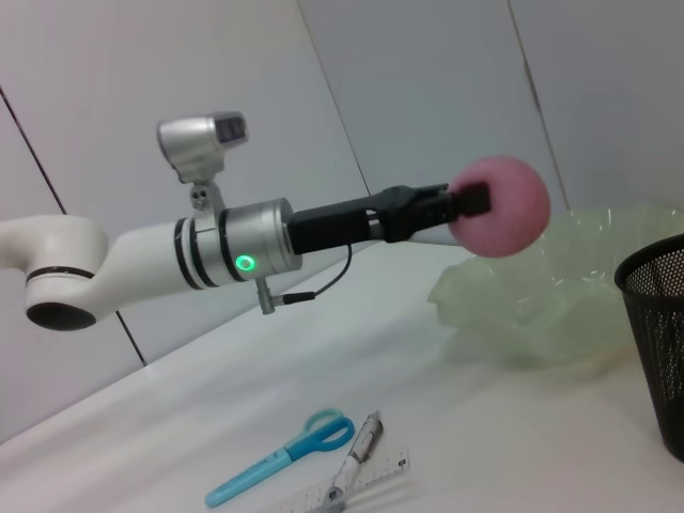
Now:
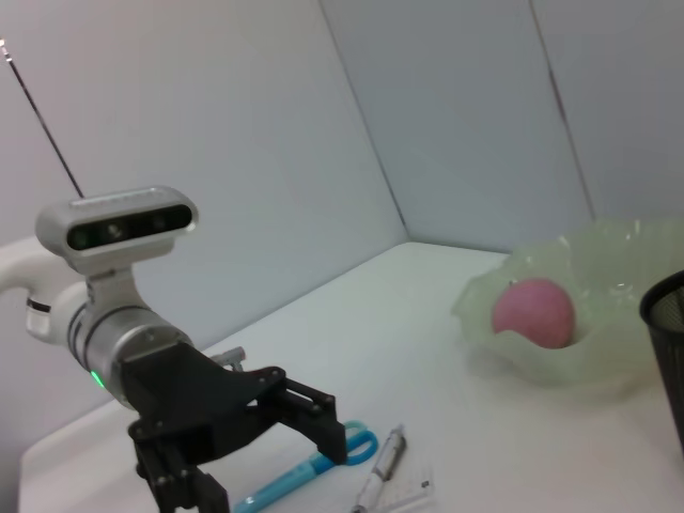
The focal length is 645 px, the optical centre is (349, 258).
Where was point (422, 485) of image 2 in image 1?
[399, 464]
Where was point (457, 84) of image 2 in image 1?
[433, 79]
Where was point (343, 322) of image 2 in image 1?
[319, 317]
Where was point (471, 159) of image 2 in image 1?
[447, 155]
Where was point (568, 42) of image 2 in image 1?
[541, 33]
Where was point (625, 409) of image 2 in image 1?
[600, 388]
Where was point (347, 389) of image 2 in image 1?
[323, 379]
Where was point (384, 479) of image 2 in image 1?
[360, 461]
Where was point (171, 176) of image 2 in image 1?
[144, 171]
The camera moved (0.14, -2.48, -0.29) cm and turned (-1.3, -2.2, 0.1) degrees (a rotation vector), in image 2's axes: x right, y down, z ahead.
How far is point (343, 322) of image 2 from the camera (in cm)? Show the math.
In image 1: (319, 317)
Lens distortion: small
Without the rotation = (319, 317) rotated by (1.3, 2.2, -0.1) degrees = (344, 302)
Parallax in y = 302 - 322 = -20 px
Pixels from centre = 302 - 258 = 44 px
Depth = (focal length * move down - pixels from centre * move ahead) / parallax = (645 * (-2.48) - 44 * (-0.29)) / (-20) = (-1599.6 - (-12.76)) / (-20) = -1586.84 / (-20) = 79.3 cm
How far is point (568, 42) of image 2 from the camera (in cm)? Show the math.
In image 1: (541, 33)
Lens distortion: small
Without the rotation = (541, 33) rotated by (1.3, 2.2, -0.1) degrees = (570, 13)
Parallax in y = 13 - 42 = -29 px
Pixels from centre = 13 - 258 = -245 px
Depth = (focal length * move down - pixels from centre * move ahead) / parallax = (645 * (-2.48) - (-245) * (-0.29)) / (-29) = (-1599.6 - 71.05) / (-29) = -1670.65 / (-29) = 57.6 cm
